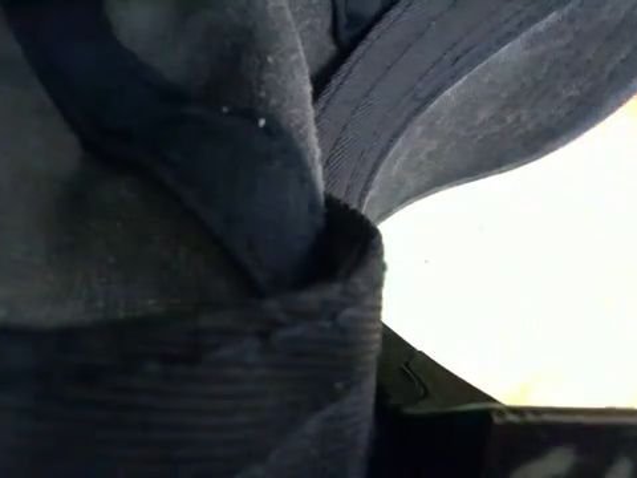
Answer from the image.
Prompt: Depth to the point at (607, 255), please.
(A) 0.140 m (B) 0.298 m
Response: B

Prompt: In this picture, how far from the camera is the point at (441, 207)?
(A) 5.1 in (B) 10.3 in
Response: B

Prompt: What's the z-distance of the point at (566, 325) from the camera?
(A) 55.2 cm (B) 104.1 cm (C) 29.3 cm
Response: C

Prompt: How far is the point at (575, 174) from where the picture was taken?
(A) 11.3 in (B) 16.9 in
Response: A

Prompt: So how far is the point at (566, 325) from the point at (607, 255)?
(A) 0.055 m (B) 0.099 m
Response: A

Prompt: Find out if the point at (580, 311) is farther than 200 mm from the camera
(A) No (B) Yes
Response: B

